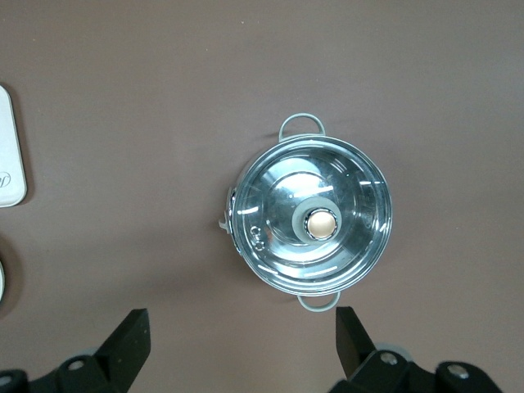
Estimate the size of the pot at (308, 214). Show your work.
Real size ≈ 24.3 cm
Edge pixels: (259, 277), (362, 153)
Size in pixels = √((362 − 259)² + (277 − 153)²) = 161 px
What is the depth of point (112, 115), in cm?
56.1
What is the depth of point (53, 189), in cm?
56.8
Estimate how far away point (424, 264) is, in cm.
61.9
